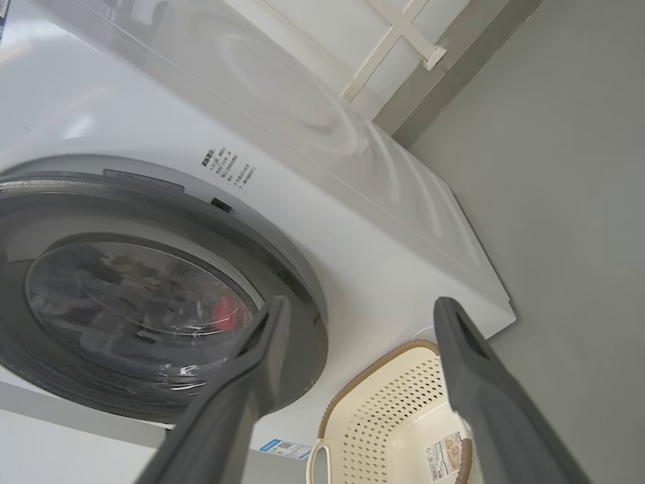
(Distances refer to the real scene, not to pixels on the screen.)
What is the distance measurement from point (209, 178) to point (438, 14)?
3.626 ft

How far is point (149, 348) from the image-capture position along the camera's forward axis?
58.9cm

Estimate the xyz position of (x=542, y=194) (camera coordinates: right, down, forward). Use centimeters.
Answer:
(38.6, -8.4, 62.1)

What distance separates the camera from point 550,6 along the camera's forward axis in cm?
89.3

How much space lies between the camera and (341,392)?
0.60 meters

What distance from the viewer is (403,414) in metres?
0.60

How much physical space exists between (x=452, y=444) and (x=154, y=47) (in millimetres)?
620

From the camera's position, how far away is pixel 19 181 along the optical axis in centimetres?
32.5

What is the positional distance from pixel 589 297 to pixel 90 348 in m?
0.72

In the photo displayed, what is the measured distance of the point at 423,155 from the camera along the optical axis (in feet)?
3.56

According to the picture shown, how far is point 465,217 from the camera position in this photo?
0.75 meters

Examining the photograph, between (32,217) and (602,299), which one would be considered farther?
(602,299)

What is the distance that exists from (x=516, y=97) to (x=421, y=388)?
684 mm

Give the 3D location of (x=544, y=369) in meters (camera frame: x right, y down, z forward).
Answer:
(0.303, 0.174, 0.461)

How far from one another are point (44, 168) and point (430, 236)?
1.448 feet

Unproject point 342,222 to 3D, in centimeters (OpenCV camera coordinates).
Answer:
(2.2, -2.1, 40.6)

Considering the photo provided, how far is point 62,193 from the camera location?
0.33 metres

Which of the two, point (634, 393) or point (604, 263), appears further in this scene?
point (604, 263)

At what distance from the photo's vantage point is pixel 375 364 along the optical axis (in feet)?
1.84

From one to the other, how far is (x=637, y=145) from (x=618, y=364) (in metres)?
0.33

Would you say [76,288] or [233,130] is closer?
[233,130]
